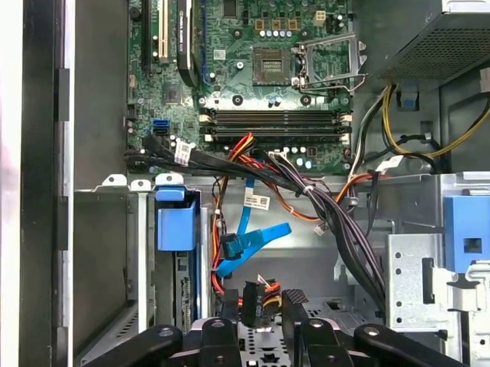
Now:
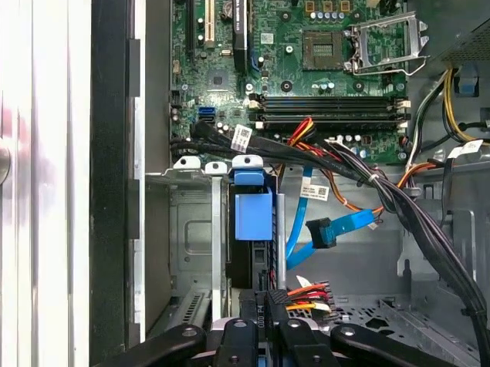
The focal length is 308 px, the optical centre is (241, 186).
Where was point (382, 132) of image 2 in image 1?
[327, 143]
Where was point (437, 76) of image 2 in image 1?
[379, 91]
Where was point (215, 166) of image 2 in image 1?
[140, 183]
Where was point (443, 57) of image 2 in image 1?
[378, 75]
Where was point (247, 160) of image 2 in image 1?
[169, 178]
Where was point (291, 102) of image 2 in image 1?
[240, 116]
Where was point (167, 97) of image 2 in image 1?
[122, 110]
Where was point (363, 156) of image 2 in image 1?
[308, 166]
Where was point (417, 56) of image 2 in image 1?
[357, 74]
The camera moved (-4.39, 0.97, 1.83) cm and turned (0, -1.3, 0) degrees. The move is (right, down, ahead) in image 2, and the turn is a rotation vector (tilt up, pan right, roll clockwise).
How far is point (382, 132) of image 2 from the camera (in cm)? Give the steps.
Same point in image 1: (327, 143)
Lens distortion: small
With the camera's turn undone = (327, 143) rotated by (0, 1.3, 0) degrees = (335, 143)
Disparity in x = 335 − 382 = -47 px
Pixels from centre = 335 − 241 = 94 px
Depth = (focal length × move right − pixels from centre × move ahead) / disparity = (308 × (-4.39) − 94 × 1.83) / (-47) = (-1352.12 − 172.02) / (-47) = -1524.14 / (-47) = 32.4 cm
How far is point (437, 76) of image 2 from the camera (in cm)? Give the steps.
Same point in image 1: (379, 91)
Lens distortion: small
With the camera's turn undone = (379, 91) rotated by (0, 1.3, 0) degrees = (387, 90)
Disparity in x = 387 − 437 = -50 px
Pixels from centre = 387 − 241 = 146 px
Depth = (focal length × move right − pixels from centre × move ahead) / disparity = (308 × (-4.39) − 146 × 1.83) / (-50) = (-1352.12 − 267.18) / (-50) = -1619.3 / (-50) = 32.4 cm
